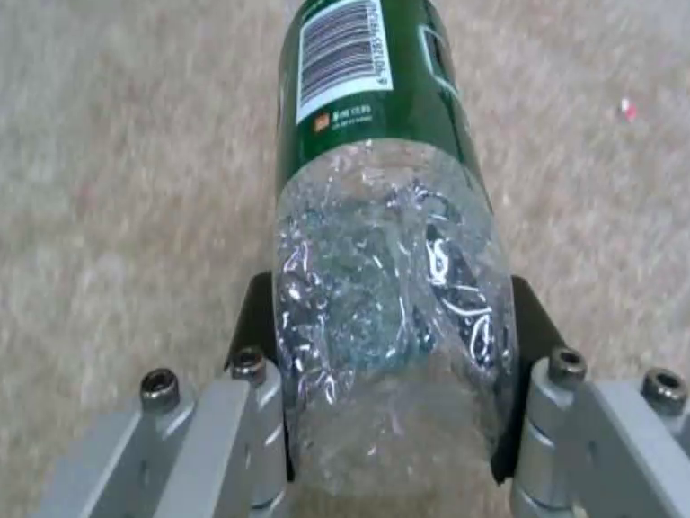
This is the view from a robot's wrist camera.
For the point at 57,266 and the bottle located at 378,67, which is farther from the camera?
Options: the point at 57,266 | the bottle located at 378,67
the point at 57,266
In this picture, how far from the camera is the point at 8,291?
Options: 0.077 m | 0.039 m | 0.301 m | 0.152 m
0.152 m
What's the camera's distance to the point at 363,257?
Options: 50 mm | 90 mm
90 mm
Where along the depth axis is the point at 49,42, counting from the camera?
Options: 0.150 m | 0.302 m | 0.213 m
0.213 m
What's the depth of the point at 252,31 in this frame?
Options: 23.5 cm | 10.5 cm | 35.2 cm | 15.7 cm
23.5 cm
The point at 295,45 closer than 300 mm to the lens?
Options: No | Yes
Yes
